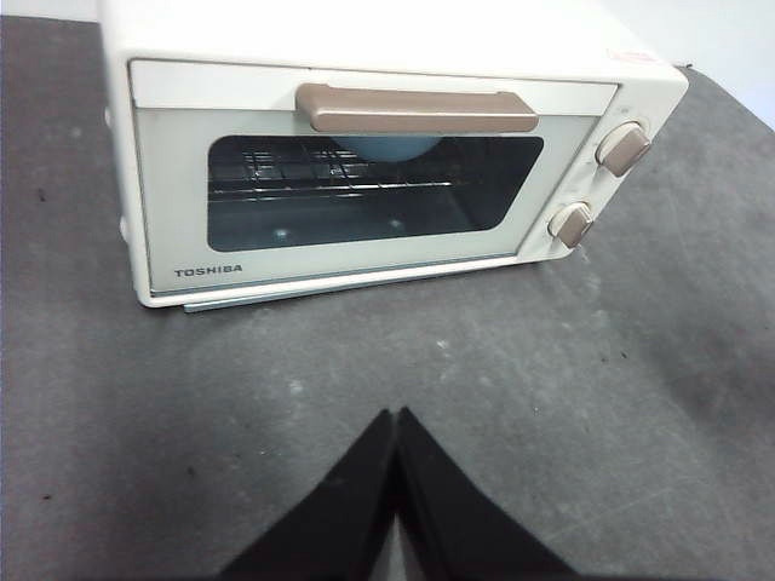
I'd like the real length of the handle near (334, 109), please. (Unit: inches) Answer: Around 5.3 inches.
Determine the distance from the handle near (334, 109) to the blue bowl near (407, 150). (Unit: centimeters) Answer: Around 8.7 centimeters.
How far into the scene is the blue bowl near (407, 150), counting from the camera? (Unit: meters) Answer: Around 0.339 meters.
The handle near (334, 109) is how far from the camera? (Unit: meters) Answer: Around 0.260 meters.
